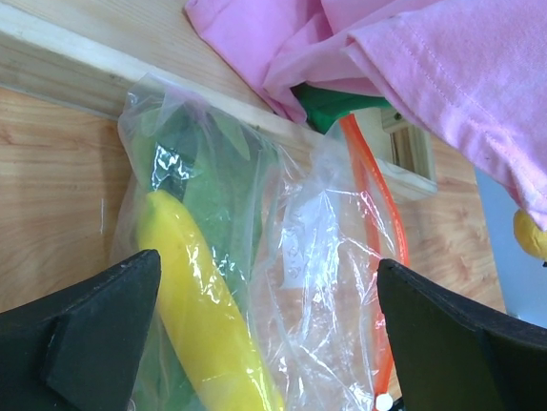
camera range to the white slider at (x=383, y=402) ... 30.6 centimeters
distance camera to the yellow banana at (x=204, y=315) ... 16.0 centimeters
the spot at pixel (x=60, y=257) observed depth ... 20.9 centimeters
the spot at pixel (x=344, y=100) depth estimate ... 31.4 centimeters
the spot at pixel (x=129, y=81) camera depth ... 20.8 centimeters
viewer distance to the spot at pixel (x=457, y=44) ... 15.4 centimeters
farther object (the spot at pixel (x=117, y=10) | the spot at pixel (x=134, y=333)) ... the spot at pixel (x=117, y=10)
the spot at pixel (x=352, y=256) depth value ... 25.9 centimeters
